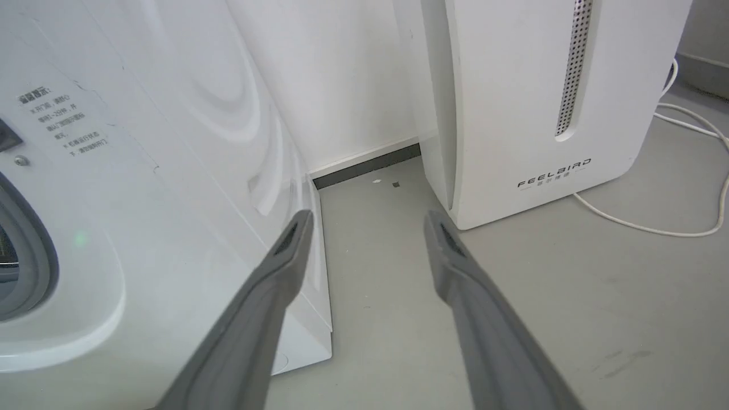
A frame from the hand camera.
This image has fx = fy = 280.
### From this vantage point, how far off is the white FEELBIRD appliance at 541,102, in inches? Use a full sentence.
The white FEELBIRD appliance at 541,102 has a depth from the camera of 16 in.

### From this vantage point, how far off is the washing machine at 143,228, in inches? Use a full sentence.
The washing machine at 143,228 has a depth from the camera of 9 in.

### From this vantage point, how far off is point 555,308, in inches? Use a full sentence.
Point 555,308 has a depth from the camera of 18 in.

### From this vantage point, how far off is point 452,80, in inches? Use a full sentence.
Point 452,80 has a depth from the camera of 16 in.

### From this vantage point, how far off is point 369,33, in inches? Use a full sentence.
Point 369,33 has a depth from the camera of 25 in.

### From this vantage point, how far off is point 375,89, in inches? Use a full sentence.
Point 375,89 has a depth from the camera of 28 in.

